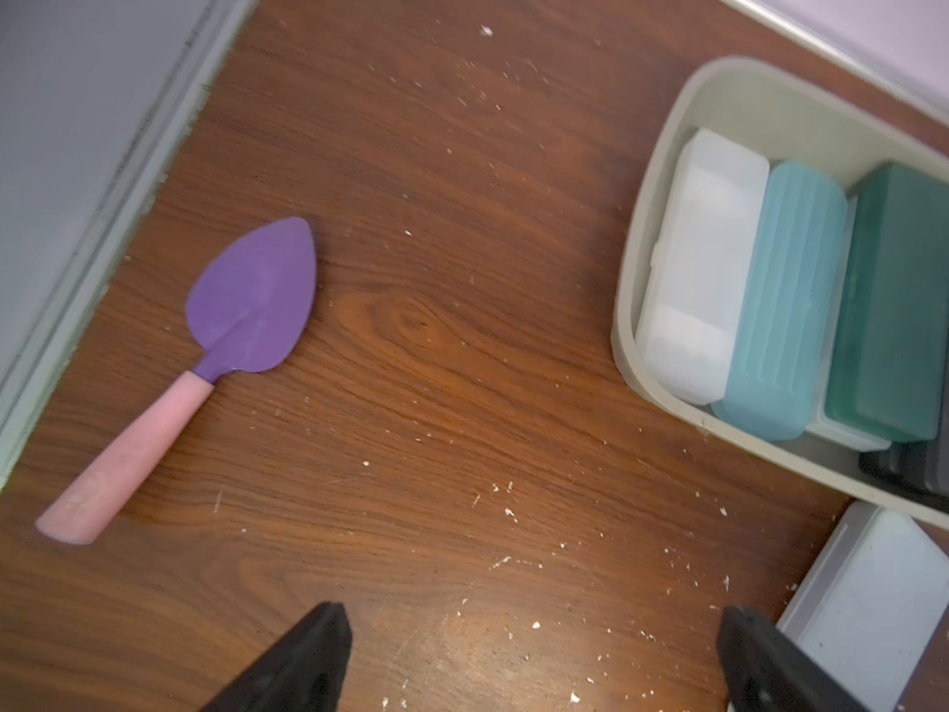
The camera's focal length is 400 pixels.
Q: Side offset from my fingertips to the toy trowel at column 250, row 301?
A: 19.1 cm left.
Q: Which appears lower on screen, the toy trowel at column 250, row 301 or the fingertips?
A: The fingertips.
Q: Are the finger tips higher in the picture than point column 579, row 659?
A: Yes.
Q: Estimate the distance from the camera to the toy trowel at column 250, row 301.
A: 26.9 cm.
